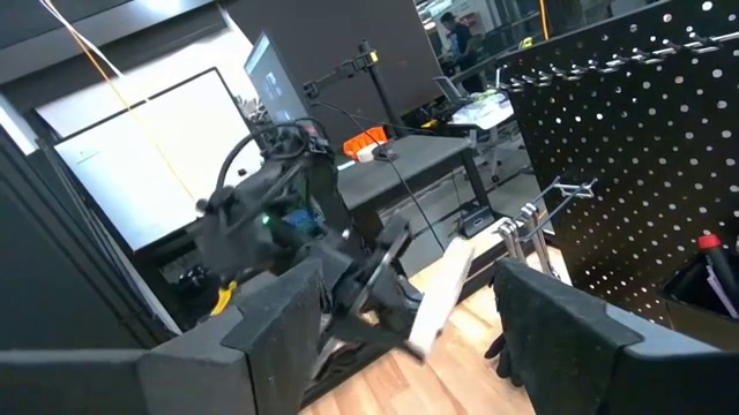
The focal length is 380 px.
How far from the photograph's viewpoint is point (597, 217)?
1.407 feet

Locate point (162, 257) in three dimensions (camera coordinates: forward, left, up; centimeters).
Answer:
(292.2, 168.5, -39.8)

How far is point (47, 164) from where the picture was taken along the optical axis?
7.307 feet

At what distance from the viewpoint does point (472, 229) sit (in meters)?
2.647

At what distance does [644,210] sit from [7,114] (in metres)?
3.592

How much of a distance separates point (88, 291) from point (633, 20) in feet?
9.378

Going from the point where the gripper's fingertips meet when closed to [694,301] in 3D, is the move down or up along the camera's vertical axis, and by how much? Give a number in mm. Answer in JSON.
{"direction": "down", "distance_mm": 69}

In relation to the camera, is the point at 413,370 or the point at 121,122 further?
the point at 121,122

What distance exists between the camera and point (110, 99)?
2744 millimetres

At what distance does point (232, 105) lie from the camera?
2559 mm

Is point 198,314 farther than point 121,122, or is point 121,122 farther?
point 198,314

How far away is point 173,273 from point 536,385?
11.705ft

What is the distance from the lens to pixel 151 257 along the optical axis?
2.835 meters

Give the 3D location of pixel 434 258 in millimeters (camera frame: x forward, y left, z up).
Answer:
(2546, -396, -352)

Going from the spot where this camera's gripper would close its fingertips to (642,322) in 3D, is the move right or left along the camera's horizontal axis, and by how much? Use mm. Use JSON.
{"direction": "right", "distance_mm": 38}

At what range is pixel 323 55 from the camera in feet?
10.647

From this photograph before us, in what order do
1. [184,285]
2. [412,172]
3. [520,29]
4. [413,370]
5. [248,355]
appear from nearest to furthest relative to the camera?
[248,355] < [413,370] < [412,172] < [184,285] < [520,29]

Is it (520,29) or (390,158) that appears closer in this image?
(390,158)

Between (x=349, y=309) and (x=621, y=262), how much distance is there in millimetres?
329

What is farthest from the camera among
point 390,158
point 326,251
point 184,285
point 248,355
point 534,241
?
point 184,285

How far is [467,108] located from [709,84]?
88.43 inches

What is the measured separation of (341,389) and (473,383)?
25.5 centimetres

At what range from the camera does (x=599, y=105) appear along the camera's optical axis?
35.9cm

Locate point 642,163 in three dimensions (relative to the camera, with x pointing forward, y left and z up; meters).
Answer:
(0.351, -0.252, 0.042)

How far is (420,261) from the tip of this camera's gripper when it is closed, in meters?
2.531

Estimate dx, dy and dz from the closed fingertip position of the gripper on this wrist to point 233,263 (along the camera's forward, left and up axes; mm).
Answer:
(205, 131, -29)

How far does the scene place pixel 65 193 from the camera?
2.232 metres
